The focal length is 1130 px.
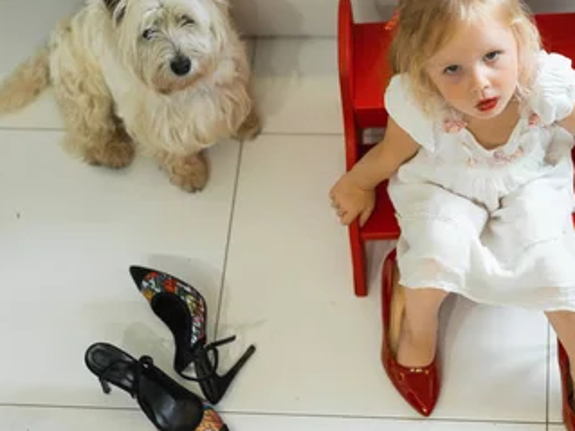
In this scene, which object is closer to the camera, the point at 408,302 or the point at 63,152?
the point at 408,302

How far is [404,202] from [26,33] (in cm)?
91

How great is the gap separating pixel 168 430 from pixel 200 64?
0.58 m

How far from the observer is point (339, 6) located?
1761 mm

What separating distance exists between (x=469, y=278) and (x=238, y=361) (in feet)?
1.48

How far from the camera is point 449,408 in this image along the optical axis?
1.82m

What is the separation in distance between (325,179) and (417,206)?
352 millimetres

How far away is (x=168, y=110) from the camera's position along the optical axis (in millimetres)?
1847

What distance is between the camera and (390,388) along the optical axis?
6.07 feet

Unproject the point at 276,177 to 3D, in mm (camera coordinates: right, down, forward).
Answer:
(-19, -68, 2028)

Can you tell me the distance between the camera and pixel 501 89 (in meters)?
1.47

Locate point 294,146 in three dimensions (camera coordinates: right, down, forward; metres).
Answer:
(0.01, -0.12, 2.04)

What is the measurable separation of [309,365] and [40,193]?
1.96ft

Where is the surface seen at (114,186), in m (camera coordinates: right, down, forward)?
(-0.31, -0.05, 2.08)

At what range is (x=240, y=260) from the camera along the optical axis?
1983 millimetres

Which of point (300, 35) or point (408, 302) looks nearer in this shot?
point (408, 302)

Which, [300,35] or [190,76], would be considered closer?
[190,76]

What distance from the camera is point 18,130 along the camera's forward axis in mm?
2153

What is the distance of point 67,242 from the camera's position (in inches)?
80.8

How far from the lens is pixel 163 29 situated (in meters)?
1.69

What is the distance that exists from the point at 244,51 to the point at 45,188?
0.47 metres
